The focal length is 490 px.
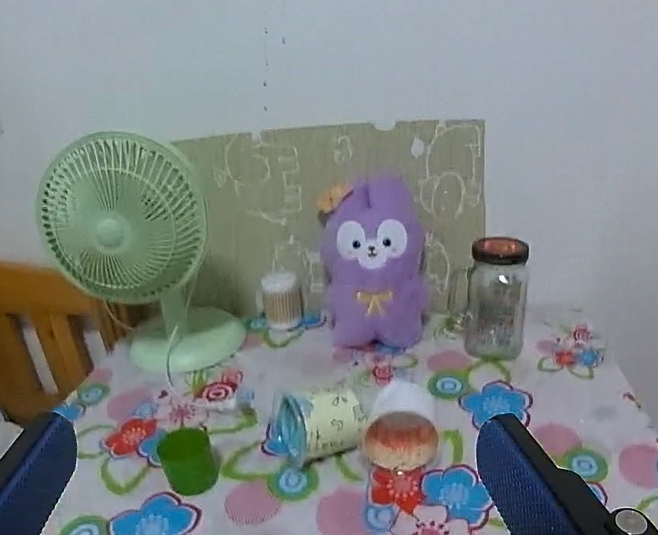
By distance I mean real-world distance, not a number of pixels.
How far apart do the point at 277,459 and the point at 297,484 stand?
42 mm

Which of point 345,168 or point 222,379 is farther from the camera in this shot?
point 345,168

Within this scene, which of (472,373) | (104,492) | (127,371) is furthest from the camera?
(127,371)

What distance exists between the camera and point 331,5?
1.945 ft

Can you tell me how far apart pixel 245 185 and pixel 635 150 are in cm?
59.5

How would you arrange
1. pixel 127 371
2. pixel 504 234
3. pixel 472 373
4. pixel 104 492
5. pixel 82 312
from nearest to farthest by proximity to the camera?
pixel 104 492
pixel 472 373
pixel 127 371
pixel 504 234
pixel 82 312

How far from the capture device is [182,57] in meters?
0.64

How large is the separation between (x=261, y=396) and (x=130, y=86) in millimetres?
493

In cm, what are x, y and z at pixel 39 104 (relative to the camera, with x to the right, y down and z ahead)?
(-47.7, -28.0, 67.4)

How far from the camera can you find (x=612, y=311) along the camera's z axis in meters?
0.69

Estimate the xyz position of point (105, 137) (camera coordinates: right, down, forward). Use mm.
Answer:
(-243, -146, 480)

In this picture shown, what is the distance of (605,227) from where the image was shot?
0.65 m

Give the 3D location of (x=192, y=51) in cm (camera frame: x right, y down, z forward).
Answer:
(-19.1, -31.5, 63.1)

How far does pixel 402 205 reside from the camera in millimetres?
642

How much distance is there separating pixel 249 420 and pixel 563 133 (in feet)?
1.85

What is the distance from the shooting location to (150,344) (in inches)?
25.64

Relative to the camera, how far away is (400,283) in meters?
0.62

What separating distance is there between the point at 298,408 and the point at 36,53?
701 millimetres

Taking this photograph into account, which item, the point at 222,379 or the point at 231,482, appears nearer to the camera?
the point at 231,482

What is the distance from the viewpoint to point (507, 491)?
0.10 metres

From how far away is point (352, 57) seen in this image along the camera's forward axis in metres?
0.62

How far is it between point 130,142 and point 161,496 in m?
0.37

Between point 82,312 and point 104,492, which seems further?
point 82,312
